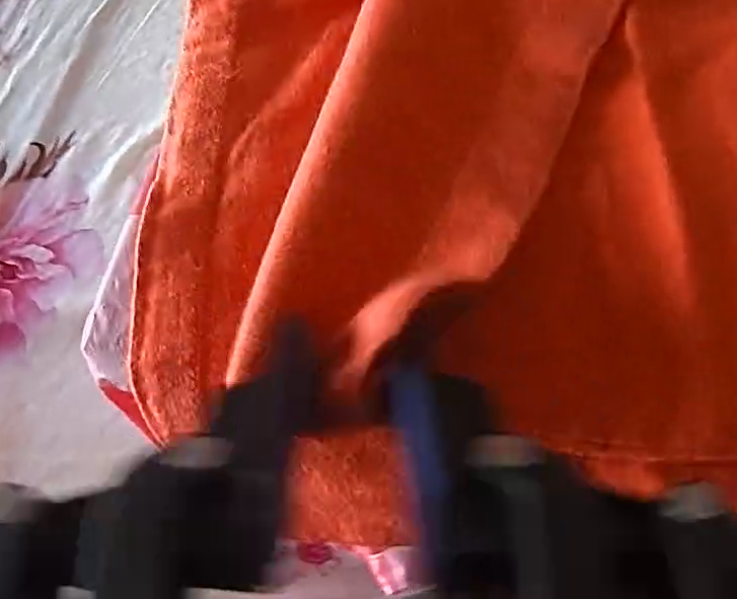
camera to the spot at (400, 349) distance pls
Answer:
0.112 m.
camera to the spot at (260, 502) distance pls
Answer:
0.075 m.
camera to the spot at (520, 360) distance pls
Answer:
0.128 m.
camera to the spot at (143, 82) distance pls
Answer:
0.353 m.
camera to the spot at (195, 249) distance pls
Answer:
0.149 m.
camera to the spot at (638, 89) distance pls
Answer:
0.146 m.
